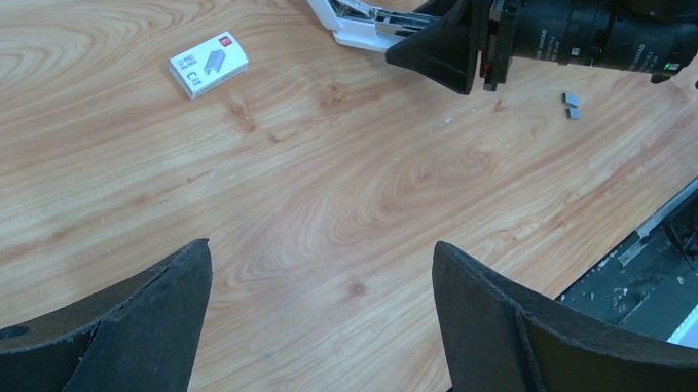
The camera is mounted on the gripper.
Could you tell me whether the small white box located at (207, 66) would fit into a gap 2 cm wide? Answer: Nope
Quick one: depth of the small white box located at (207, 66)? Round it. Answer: 34 cm
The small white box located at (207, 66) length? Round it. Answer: 6 cm
